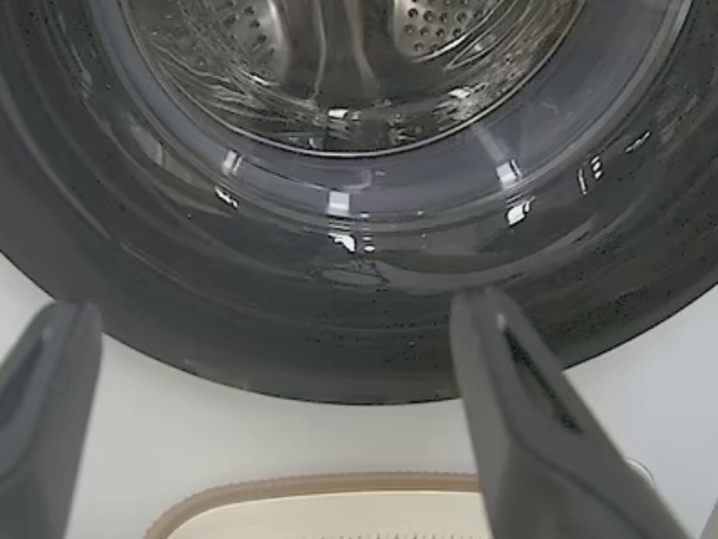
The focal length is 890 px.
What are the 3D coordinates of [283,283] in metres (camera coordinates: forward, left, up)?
(0.461, 0.039, -0.008)

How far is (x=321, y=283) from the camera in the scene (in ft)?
1.527

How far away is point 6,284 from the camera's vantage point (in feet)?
1.532

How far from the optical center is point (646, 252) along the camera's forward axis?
0.466 meters

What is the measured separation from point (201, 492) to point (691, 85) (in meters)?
0.351

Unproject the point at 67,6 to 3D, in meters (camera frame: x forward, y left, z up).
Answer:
(0.392, 0.133, 0.119)

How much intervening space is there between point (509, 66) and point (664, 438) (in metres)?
0.280

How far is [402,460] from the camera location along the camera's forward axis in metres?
0.586

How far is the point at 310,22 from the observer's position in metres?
0.458

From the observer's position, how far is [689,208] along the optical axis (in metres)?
0.455

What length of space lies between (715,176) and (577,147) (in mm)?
68

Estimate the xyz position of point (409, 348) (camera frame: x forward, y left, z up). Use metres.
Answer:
(0.482, -0.026, -0.042)

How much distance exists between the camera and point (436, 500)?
0.582 metres

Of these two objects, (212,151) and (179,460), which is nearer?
(212,151)

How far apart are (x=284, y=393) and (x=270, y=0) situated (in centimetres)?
20.9

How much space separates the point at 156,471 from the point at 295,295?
6.84 inches

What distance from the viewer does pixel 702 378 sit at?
585mm

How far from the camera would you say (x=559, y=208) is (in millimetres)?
469

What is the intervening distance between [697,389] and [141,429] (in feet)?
1.136
